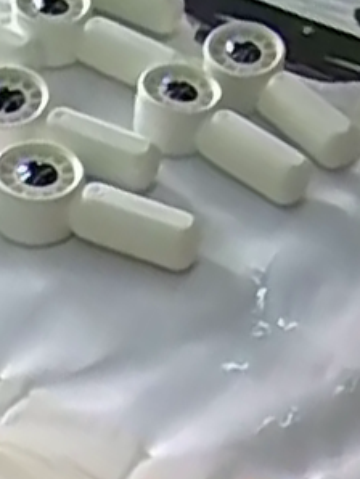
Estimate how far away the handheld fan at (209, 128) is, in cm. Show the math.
Edge pixels: (139, 76), (299, 202)
Real size ≈ 11.3 cm
Size in the image = √((299 − 139)² + (202 − 76)²) = 204 px
Focal length ≈ 1070 px
Depth = focal length × real size / size in the image = 1070 × 11.3 / 204 = 59.3 cm
